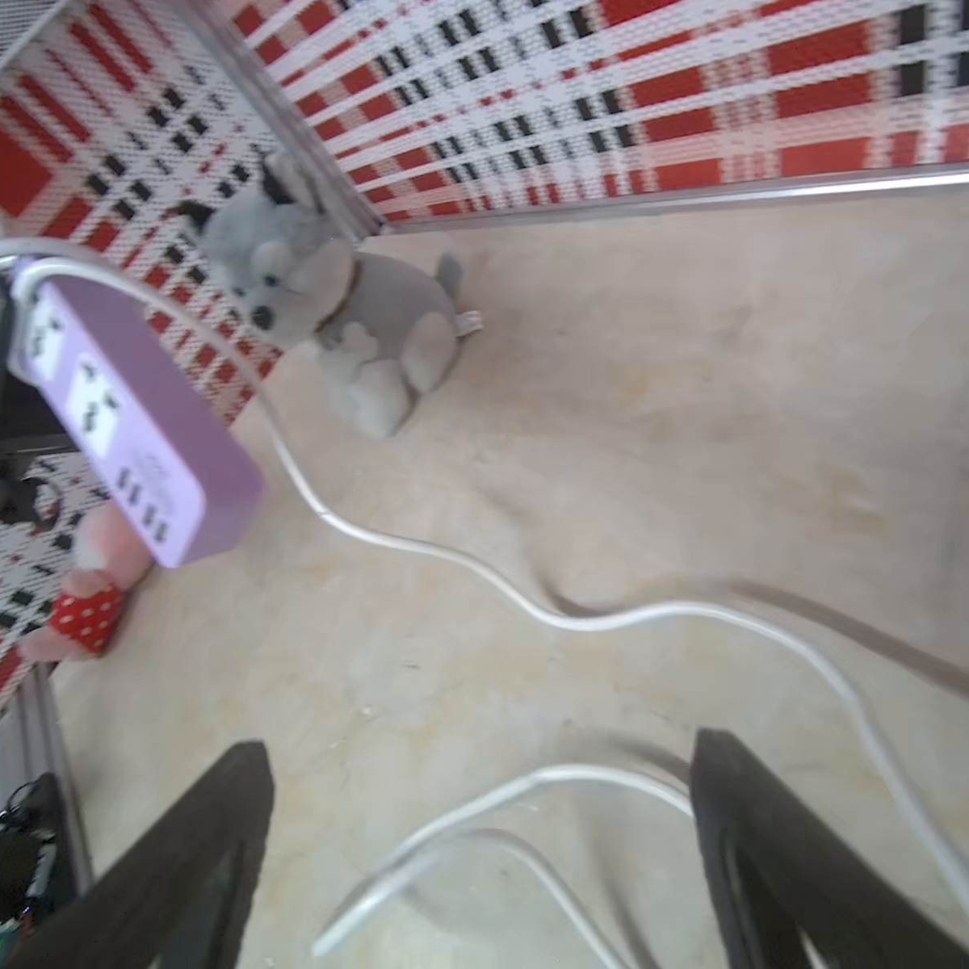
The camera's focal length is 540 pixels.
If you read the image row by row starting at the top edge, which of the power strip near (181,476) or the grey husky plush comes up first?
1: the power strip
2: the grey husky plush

2: the grey husky plush

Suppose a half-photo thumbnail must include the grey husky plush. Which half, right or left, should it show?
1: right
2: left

2: left

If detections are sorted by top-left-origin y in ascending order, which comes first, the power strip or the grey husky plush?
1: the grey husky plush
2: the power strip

1: the grey husky plush

